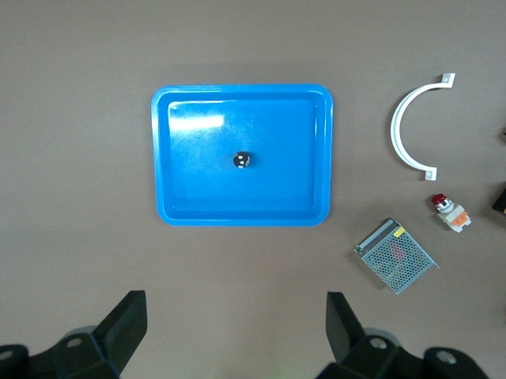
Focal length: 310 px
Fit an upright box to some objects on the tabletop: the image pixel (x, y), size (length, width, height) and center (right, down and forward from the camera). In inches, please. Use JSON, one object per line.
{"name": "metal power supply", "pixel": [390, 252], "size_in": [4.9, 3.9, 1.5], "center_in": [11.1, 5.2, 24.1]}
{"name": "blue plastic tray", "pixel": [252, 155], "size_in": [13.0, 10.3, 1.2], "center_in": [-0.8, -2.4, 23.3]}

